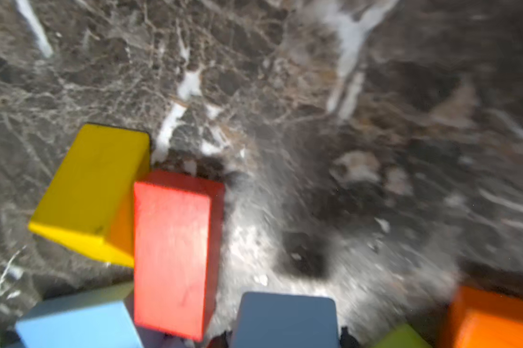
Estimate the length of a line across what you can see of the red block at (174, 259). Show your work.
Physical span ≈ 6.2 cm
Edges: (169, 333), (180, 174)
Span in pixels = √((180 - 169)² + (333 - 174)²) = 159 px
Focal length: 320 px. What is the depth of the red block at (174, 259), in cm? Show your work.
Distance = focal length × physical span / span in pixels = 320 × 6.2 / 159 = 12.5 cm
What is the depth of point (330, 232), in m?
0.12
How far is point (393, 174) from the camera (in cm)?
11.3
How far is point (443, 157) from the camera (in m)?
0.11
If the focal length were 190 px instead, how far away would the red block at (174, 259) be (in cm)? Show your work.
Distance = focal length × physical span / span in pixels = 190 × 6.2 / 159 = 7.4 cm
